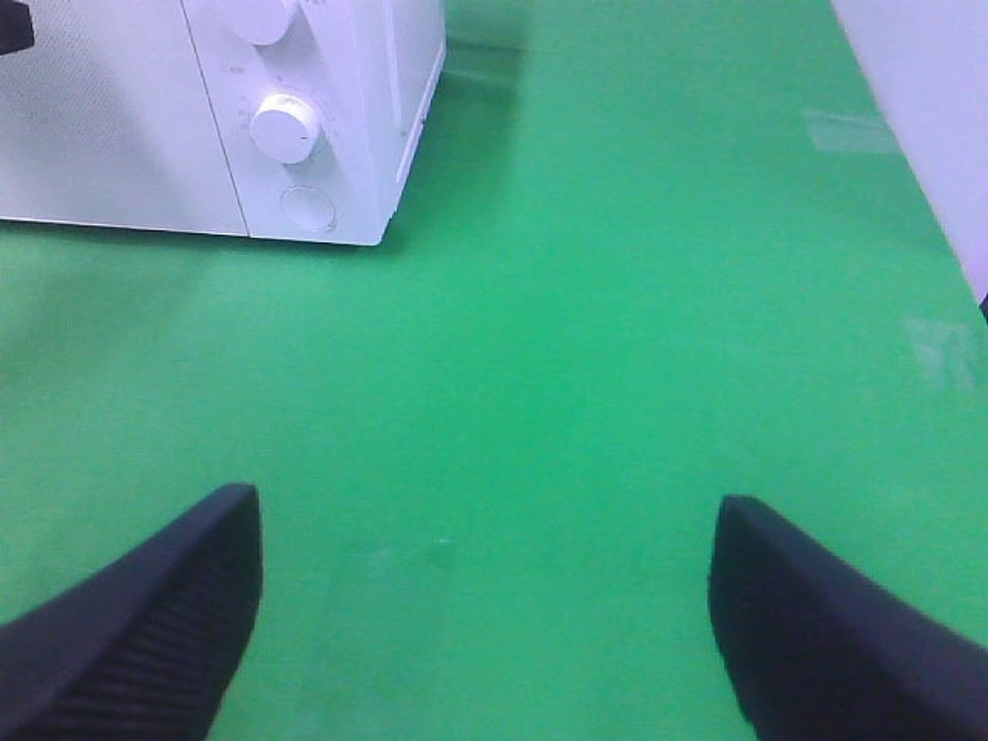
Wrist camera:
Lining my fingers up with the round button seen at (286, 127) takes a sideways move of 4.4 in to the left.
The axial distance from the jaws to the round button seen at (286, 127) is 14.0 in.
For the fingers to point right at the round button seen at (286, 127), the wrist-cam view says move up.
